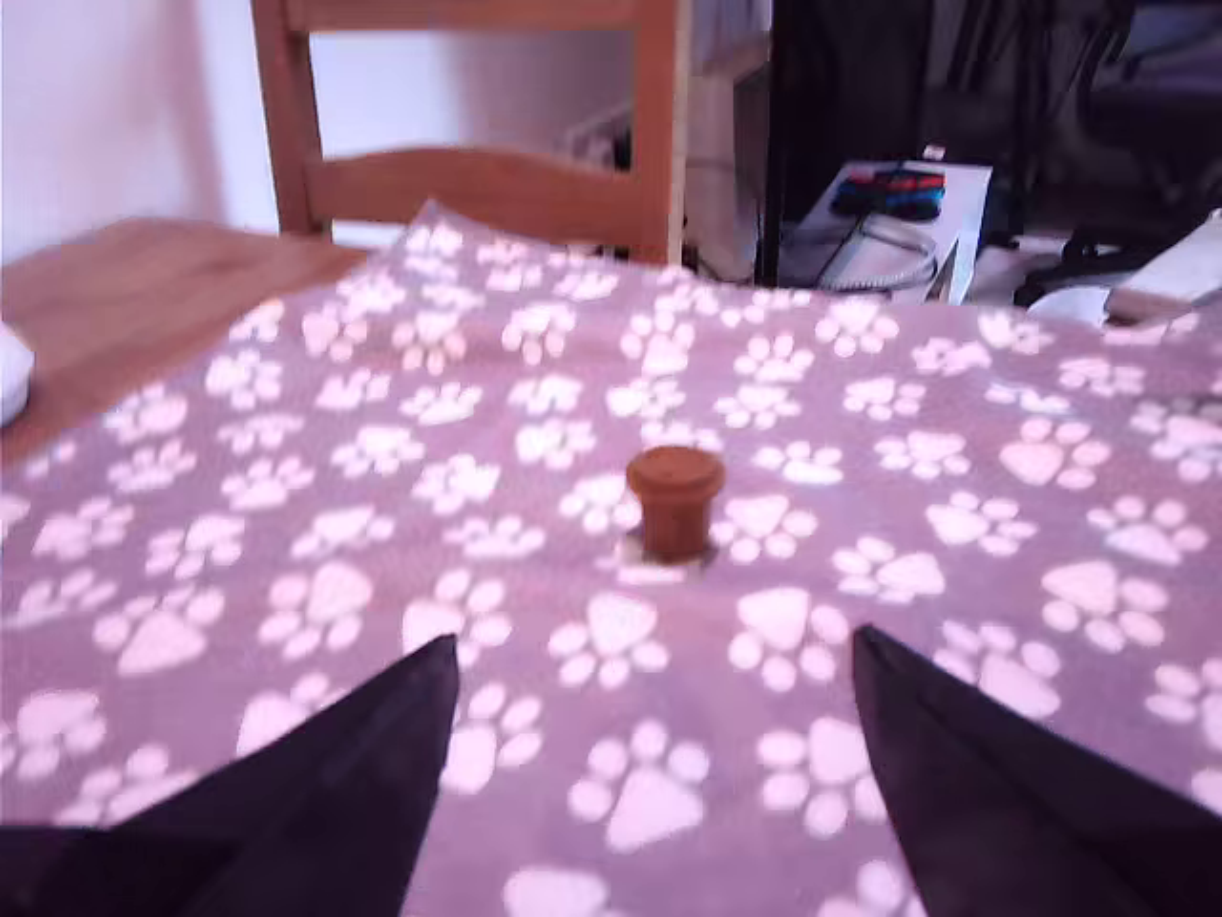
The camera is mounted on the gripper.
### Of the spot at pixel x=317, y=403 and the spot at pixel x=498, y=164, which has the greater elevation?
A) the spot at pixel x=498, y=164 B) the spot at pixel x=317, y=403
A

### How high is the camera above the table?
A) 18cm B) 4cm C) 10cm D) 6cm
A

